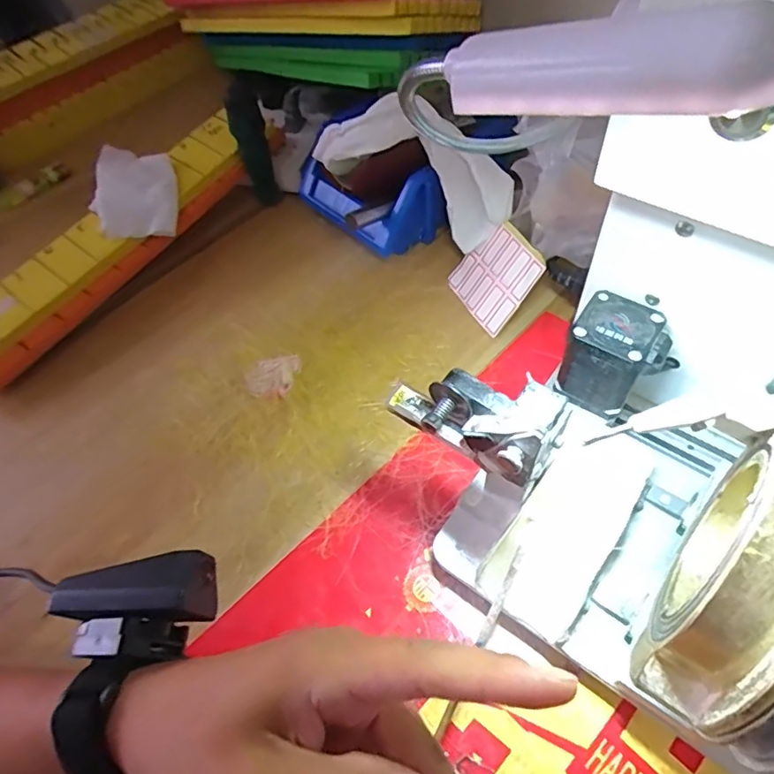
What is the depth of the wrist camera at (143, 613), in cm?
25.7
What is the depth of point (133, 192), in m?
0.474
